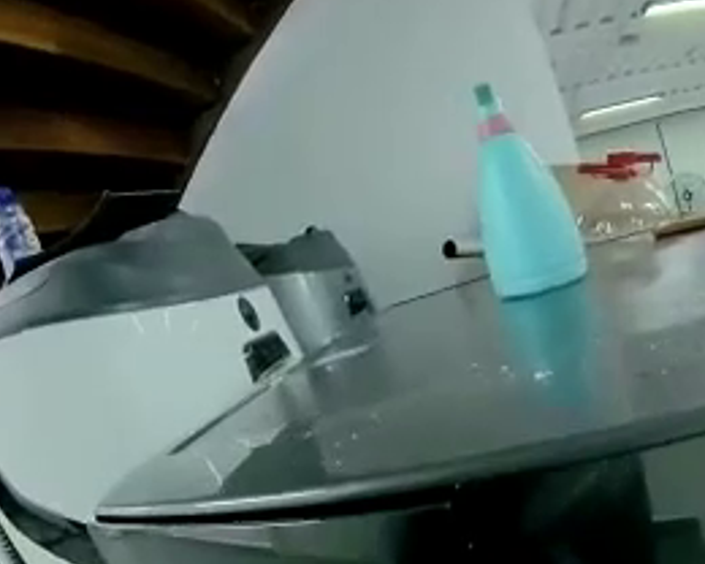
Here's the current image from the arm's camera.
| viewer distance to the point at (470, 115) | 153.7 cm |
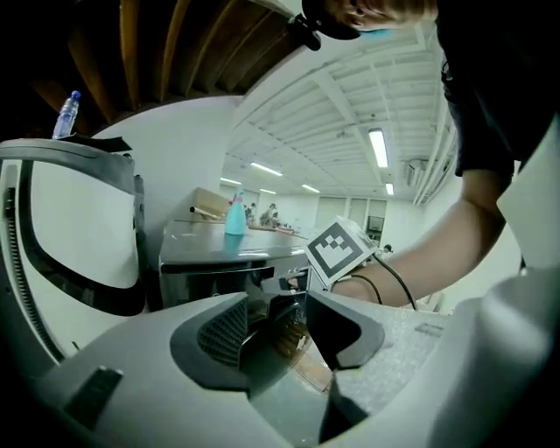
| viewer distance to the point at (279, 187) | 522.9 cm |
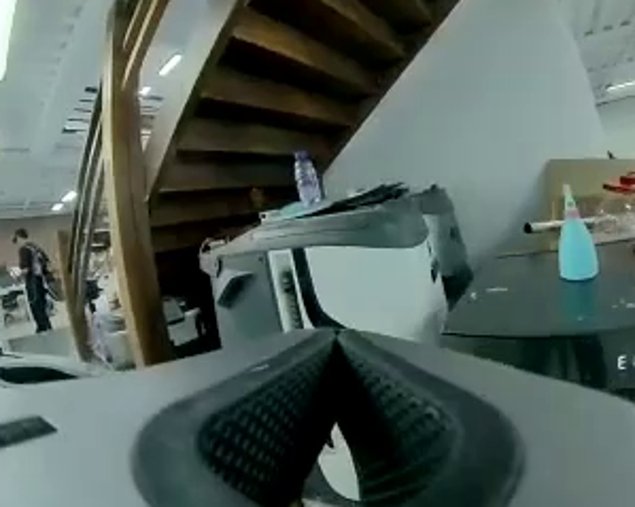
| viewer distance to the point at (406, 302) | 81.4 cm |
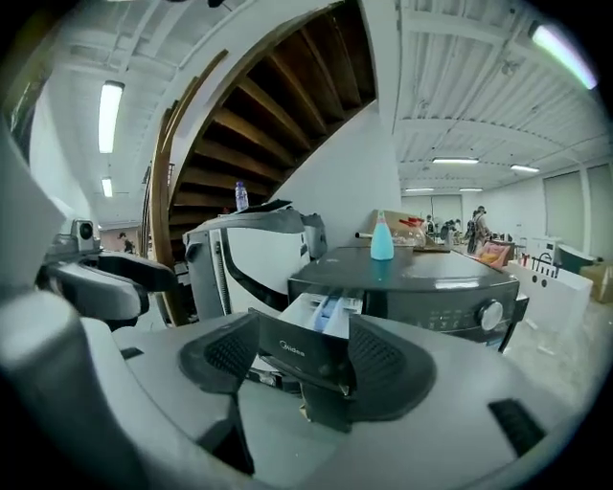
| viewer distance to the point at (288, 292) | 38.6 cm |
